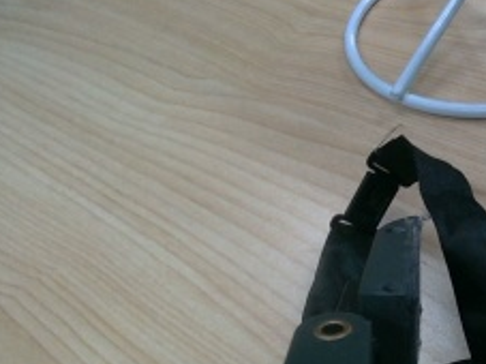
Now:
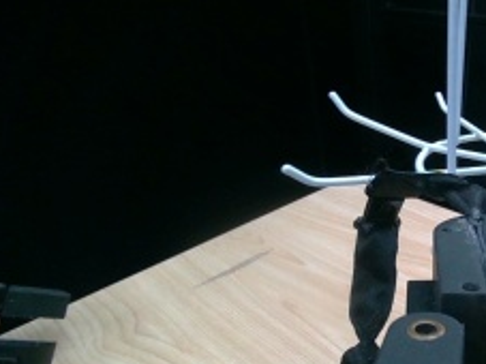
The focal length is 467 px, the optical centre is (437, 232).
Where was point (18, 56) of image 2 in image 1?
out of view
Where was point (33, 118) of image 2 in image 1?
out of view
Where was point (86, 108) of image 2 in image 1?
out of view
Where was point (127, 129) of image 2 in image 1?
out of view
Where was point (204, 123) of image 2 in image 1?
out of view
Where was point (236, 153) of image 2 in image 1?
out of view
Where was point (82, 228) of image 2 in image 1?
out of view
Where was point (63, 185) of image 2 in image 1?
out of view
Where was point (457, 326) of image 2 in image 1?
on the gripper
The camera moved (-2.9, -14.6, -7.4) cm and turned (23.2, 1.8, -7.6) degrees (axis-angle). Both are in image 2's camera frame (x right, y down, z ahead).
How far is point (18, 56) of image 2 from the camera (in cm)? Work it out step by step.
Match in image 1: out of view, so can't triangulate
Estimated depth ≈ 74.1 cm
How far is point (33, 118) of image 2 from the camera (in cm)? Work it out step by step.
Match in image 1: out of view, so can't triangulate
Estimated depth ≈ 77.6 cm
